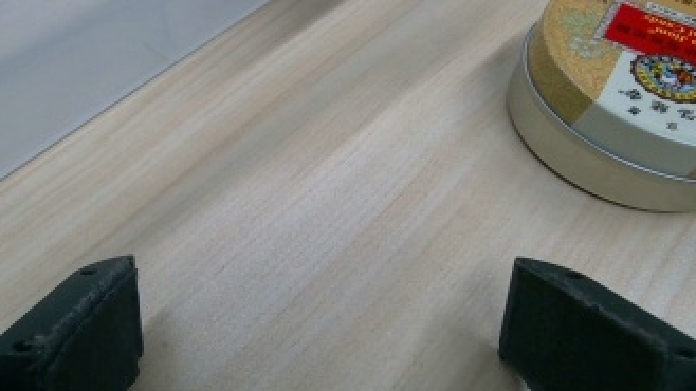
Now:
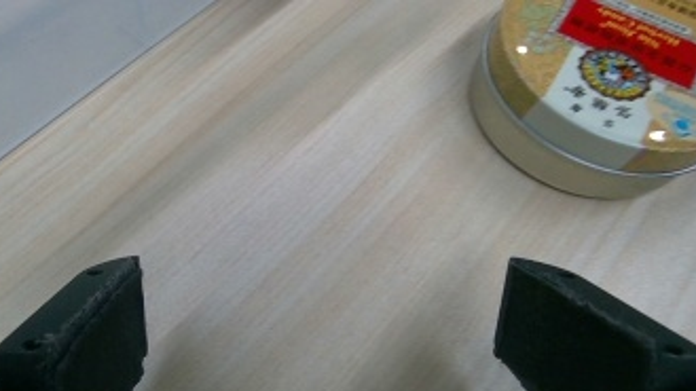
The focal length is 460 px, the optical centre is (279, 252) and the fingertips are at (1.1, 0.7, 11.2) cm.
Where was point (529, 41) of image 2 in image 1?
[575, 46]
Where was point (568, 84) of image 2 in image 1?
[622, 87]
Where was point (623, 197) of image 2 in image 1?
[686, 210]
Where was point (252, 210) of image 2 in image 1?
[282, 222]
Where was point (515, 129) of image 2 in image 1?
[564, 137]
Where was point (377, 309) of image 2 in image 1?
[422, 329]
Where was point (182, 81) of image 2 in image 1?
[208, 94]
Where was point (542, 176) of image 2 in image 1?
[595, 188]
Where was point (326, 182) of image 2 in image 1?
[361, 195]
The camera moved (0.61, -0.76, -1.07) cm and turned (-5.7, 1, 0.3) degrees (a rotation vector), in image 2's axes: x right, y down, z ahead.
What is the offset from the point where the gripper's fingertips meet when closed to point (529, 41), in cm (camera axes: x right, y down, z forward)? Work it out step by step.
In image 1: (575, 46)
Lens distortion: small
With the camera's turn undone = (575, 46) rotated by (5.7, -1, -0.3) degrees = (577, -11)
Disparity in y = -11 - 41 = -52 px
Pixels from centre = -11 - 252 = -263 px
Depth = (focal length * move down - pixels from centre * move ahead) / disparity = (460 * (-0.76) - (-263) * (-1.07)) / (-52) = (-349.6 - 281.41) / (-52) = -631.01 / (-52) = 12.1 cm
Right of the camera = (x - centre x) * depth / focal length = (529 - 279) * 12.1 / 460 = 6.6 cm
Down from the camera = (y - centre y) * depth / focal length = (41 - 252) * 12.1 / 460 = -5.6 cm
From the fingertips = (right, down, depth) - fingertips = (6.6, -5.6, 12.1) - (1.1, 0.7, 11.2) = (5.5, -6.3, 0.9) cm
Would the fingertips close on that exact spot? no
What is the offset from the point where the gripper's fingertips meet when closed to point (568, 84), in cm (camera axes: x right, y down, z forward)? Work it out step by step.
In image 1: (622, 87)
Lens distortion: small
With the camera's turn undone = (622, 87) rotated by (5.7, -1, -0.3) degrees = (623, 34)
Disparity in x = 623 - 568 = 55 px
Pixels from centre = 623 - 279 = 344 px
Depth = (focal length * move right - pixels from centre * move ahead) / disparity = (460 * 0.61 - 344 * (-1.07)) / 55 = (280.6 - (-368.08)) / 55 = 648.68 / 55 = 11.8 cm
Right of the camera = (x - centre x) * depth / focal length = (568 - 279) * 11.8 / 460 = 7.4 cm
Down from the camera = (y - centre y) * depth / focal length = (84 - 252) * 11.8 / 460 = -4.3 cm
From the fingertips = (right, down, depth) - fingertips = (7.4, -4.3, 11.8) - (1.1, 0.7, 11.2) = (6.3, -5.0, 0.6) cm
Would the fingertips close on that exact spot? no
